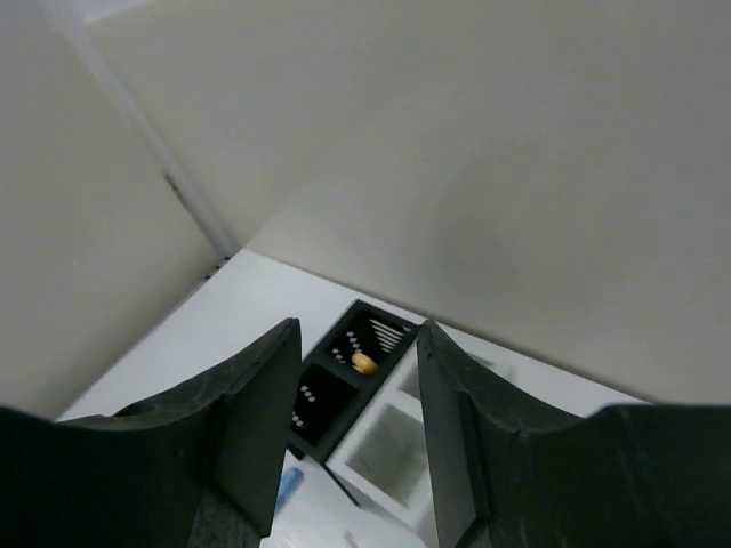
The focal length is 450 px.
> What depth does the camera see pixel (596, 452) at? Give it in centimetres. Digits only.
4
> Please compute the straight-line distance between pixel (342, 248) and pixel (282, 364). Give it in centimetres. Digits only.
58
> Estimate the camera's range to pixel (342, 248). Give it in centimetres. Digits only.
70
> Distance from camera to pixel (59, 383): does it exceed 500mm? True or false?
True
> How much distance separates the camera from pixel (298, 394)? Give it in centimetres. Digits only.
52
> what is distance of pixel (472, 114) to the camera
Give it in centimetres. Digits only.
38
